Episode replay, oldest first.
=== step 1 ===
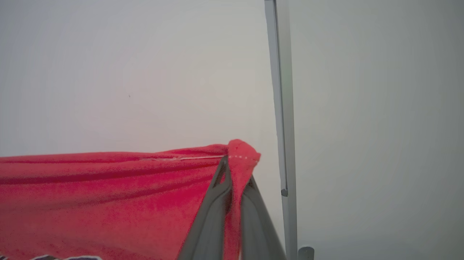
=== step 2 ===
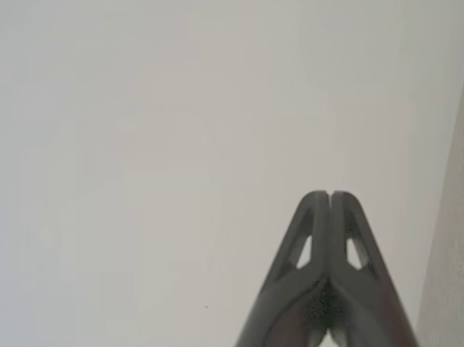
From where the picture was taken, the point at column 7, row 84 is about 647 millimeters away.
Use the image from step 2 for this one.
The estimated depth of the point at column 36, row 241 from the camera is 779 millimeters.
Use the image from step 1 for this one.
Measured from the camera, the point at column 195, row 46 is 383 millimeters away.
